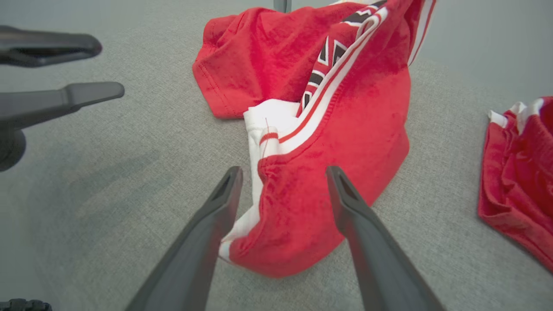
**Question:** From the camera's point of view, is point column 256, row 276 more than 3 in away? (Y/N)
**Answer:** Y

**Question:** Depth reading at point column 232, row 121? Answer in a sentence.
**Answer:** The range from the camera to point column 232, row 121 is 7.5 in.

**Question:** When you look at this photo, can you tell me which of the two, point column 120, row 43 or point column 487, row 236, is positioned farther away from the camera that took it? Answer in a sentence.
**Answer:** Between point column 120, row 43 and point column 487, row 236, the one lying at greater depth is point column 120, row 43.

**Question:** what is distance of point column 207, row 33 to the camera
Answer in a sentence.
**Answer:** Point column 207, row 33 lies at roughly 9.9 in from the camera.

**Question:** Find the distance between point column 404, row 217 and the camera. Answer in a sentence.
**Answer:** Seen from the camera, point column 404, row 217 lies at a depth of 5.6 in.

**Question:** How far from the camera would you say point column 98, row 289 is? Tell me briefly.
**Answer:** The depth at point column 98, row 289 is 5.5 in.

